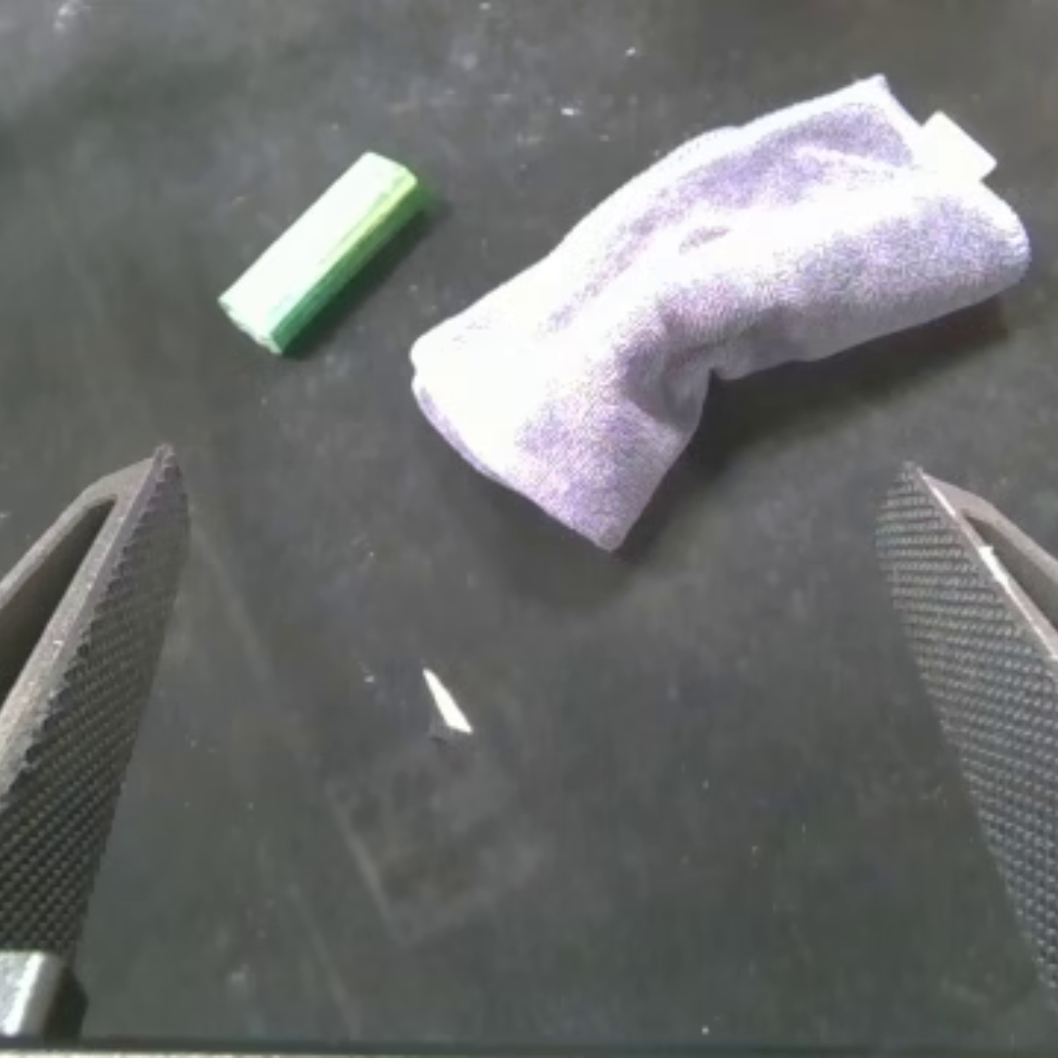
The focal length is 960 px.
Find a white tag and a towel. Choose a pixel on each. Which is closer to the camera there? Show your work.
White tag: at (953, 136), depth ~ 30.9 cm
Towel: at (803, 236), depth ~ 26.3 cm
Compare the depths: 26.3 < 30.9
Closer to the camera: towel
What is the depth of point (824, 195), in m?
0.280
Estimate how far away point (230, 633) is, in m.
0.303
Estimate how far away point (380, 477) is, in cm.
31.3
